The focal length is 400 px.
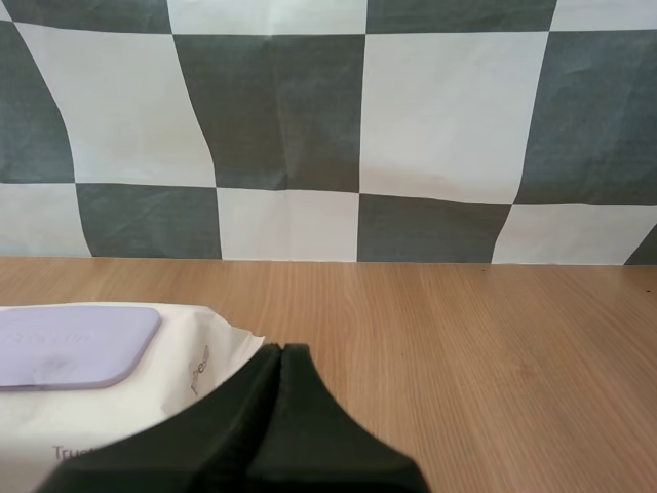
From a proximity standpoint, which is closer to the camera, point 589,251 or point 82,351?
point 82,351

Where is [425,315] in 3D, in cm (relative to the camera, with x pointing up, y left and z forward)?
(-6.2, -8.9, 37.5)

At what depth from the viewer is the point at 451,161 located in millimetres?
390

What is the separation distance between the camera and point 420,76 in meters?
0.346

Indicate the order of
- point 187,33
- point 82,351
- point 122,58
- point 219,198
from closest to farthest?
point 82,351 → point 187,33 → point 122,58 → point 219,198

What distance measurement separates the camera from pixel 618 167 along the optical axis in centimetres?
38.8

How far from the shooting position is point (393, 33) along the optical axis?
0.326 m

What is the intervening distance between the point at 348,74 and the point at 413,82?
0.189 feet

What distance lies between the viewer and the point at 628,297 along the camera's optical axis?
1.320 ft

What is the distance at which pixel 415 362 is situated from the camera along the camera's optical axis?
32.2cm

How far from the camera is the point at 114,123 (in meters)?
0.394

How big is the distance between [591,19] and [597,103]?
7.1 centimetres

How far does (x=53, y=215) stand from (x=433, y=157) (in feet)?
1.374

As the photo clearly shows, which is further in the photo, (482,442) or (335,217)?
(335,217)

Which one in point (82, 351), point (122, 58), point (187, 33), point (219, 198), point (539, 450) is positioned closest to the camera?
point (82, 351)

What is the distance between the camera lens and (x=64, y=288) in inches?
16.02

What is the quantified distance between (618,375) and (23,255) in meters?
0.617

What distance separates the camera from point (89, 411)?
19.4cm

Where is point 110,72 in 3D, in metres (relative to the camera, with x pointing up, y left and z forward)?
(0.162, 0.201, 0.359)

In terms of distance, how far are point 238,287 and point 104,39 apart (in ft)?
0.829

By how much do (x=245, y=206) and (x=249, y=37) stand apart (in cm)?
17.2

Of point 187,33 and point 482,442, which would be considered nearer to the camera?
point 482,442

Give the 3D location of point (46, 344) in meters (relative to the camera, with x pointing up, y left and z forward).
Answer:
(-0.053, 0.161, 0.223)
